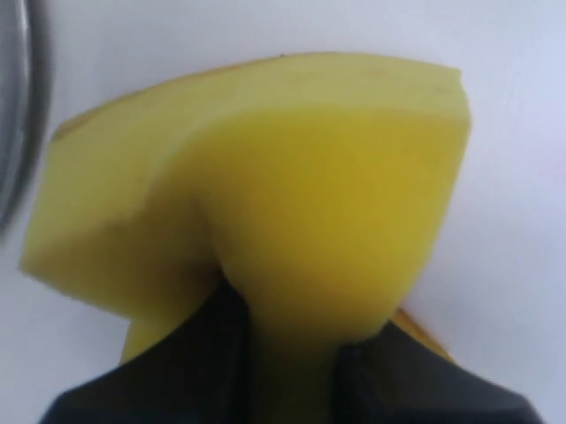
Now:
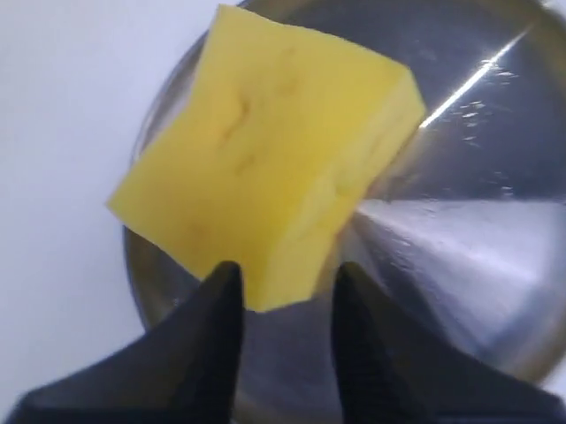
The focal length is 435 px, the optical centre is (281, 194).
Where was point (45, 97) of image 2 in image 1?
out of view
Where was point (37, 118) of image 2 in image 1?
out of view
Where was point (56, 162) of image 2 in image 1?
out of view
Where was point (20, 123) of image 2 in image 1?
out of view
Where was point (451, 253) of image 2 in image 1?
out of view
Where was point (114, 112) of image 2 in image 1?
out of view
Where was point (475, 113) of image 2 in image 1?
out of view
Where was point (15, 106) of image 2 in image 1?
out of view
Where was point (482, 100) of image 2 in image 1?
out of view
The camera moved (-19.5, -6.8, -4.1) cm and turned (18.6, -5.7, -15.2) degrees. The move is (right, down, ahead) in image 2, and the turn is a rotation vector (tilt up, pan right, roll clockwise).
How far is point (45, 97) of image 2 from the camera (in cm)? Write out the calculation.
In image 1: out of view, so can't triangulate
Depth ≈ 32.4 cm
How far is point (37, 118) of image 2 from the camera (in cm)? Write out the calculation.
In image 1: out of view, so can't triangulate
Depth ≈ 32.5 cm
